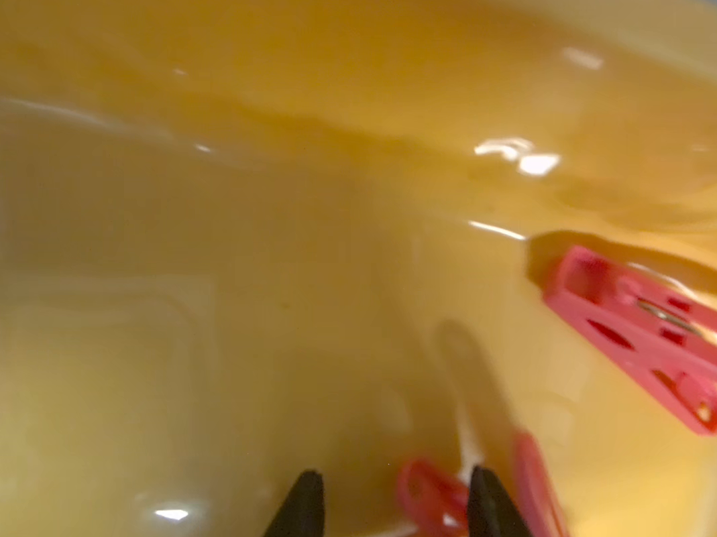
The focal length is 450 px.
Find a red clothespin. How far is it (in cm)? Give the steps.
Position in the image: (646, 324)
Edge pixels: (668, 410), (716, 311)
Span in the image = √((716 - 668)² + (410 - 311)²) = 110 px
Actual span ≈ 2.4 cm
Distance from the camera = focal length · actual span / span in the image = 450 · 2.4 / 110 = 9.8 cm
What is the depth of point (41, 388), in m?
0.089
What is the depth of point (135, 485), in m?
0.093
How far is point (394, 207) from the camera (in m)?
0.096
